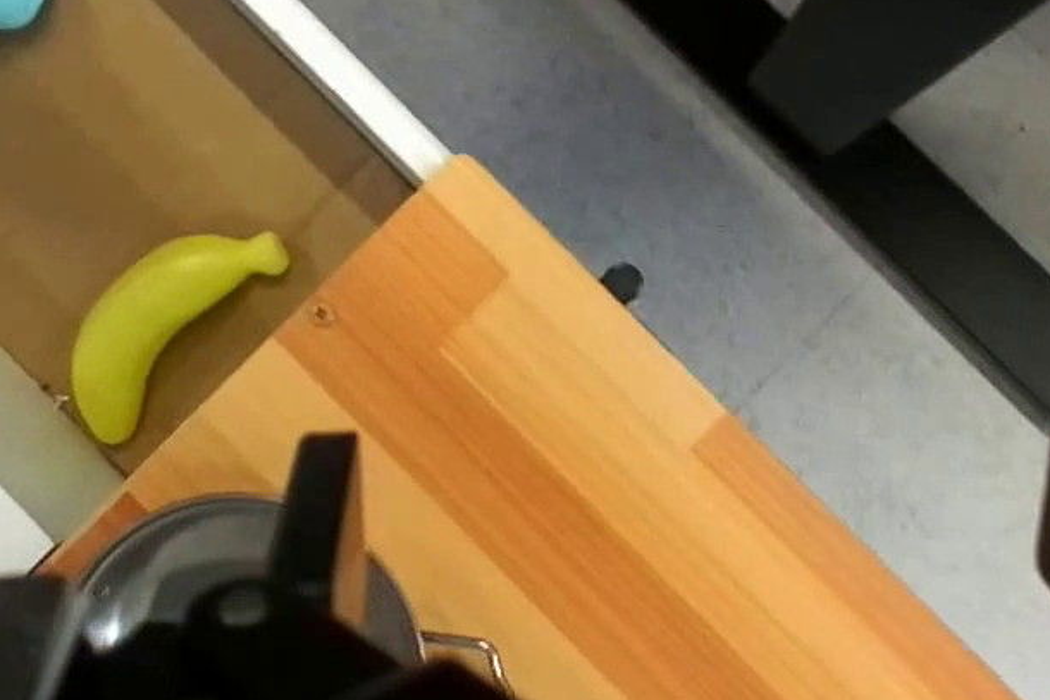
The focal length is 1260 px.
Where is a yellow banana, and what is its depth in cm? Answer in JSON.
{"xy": [150, 320], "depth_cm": 45.0}
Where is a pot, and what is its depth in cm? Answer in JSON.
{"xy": [174, 551], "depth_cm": 34.8}
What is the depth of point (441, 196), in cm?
35.9
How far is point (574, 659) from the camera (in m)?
0.35
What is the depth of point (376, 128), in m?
0.40
